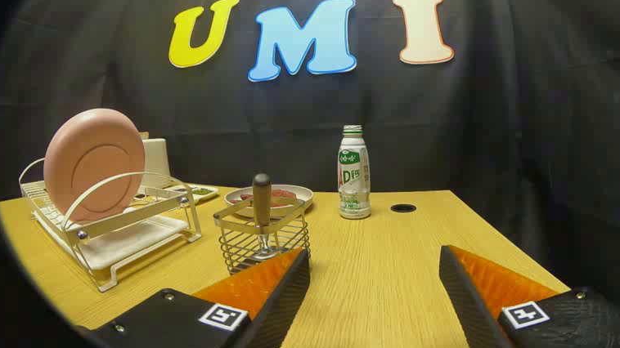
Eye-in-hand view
Find the wooden table and give the pixel. Answer: column 371, row 331
depth from camera for the spot at column 474, row 246 Answer: 12.0 inches
